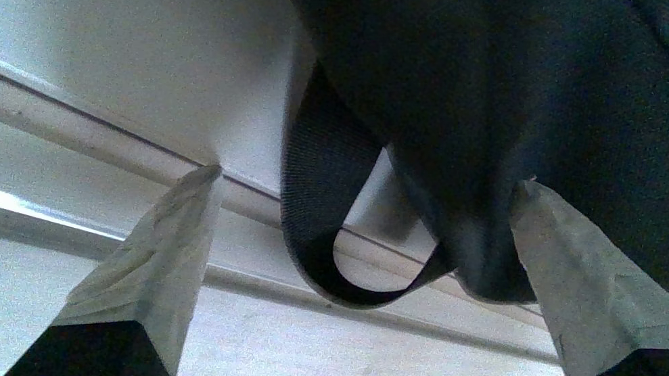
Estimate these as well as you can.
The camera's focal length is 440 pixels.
Input: What's the camera-distance offset of point (x=409, y=118) beyond point (x=101, y=243)? Answer in a sentence.
Output: With point (x=101, y=243) set to zero depth, point (x=409, y=118) sits at 3.3 cm.
Input: What's the camera's distance to point (x=374, y=129)? Answer in a sentence.
Output: Measured from the camera, point (x=374, y=129) is 16.2 cm away.
Input: Tell me how far it is between point (x=374, y=129) and point (x=42, y=75). Answer in a sentence.
Output: A straight line from point (x=374, y=129) to point (x=42, y=75) would be 10.3 cm long.
Input: How far does the camera sit from point (x=42, y=75)? Answer in a sentence.
Output: From the viewpoint of this photo, point (x=42, y=75) is 11.2 cm away.
Input: Using depth, how far is point (x=9, y=134) from point (x=101, y=243)? Answer in a sentence.
Output: The distance of point (x=9, y=134) from point (x=101, y=243) is about 3.7 cm.
Input: Please compute the straight-line distance between point (x=409, y=118) and point (x=90, y=143). Answer in a sentence.
Output: In the real scene, point (x=409, y=118) and point (x=90, y=143) are separated by 10.4 cm, point to point.
